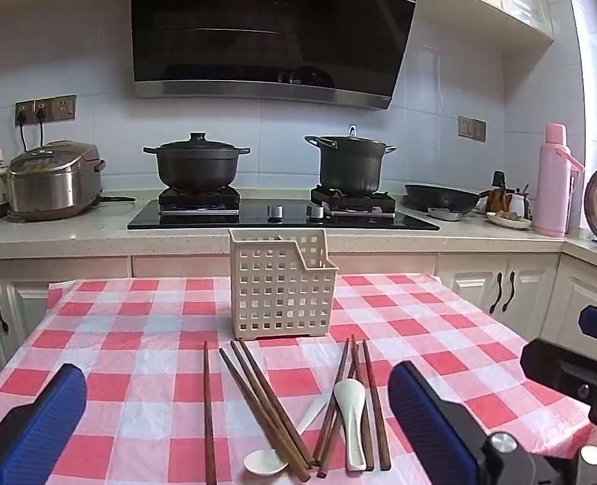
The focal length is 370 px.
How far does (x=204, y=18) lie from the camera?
3.050 ft

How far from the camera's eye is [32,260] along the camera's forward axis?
0.640 meters

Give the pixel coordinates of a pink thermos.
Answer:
(554, 183)

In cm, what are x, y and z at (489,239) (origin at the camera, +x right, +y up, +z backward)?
(52.9, 1.6, -91.3)

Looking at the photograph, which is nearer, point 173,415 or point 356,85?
point 173,415

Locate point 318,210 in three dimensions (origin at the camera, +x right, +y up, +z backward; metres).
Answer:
(0.049, 0.078, -0.887)

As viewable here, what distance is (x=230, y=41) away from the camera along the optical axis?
100.5 cm

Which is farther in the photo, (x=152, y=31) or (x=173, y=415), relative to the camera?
(x=152, y=31)

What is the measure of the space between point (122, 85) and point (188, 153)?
521mm

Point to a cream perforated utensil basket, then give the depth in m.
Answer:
[279, 283], 0.493 m

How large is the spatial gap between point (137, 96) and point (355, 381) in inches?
46.21

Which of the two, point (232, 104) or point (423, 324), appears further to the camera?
point (232, 104)

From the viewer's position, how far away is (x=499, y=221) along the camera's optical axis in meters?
1.137

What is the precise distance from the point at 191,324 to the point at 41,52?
1218 millimetres

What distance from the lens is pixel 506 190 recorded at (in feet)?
4.253

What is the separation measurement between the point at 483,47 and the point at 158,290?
174.8 cm

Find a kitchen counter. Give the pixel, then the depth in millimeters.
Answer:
(0, 239), 617 millimeters

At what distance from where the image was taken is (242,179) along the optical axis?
4.273ft

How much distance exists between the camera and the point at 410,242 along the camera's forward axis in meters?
0.846

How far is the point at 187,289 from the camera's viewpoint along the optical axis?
683 mm
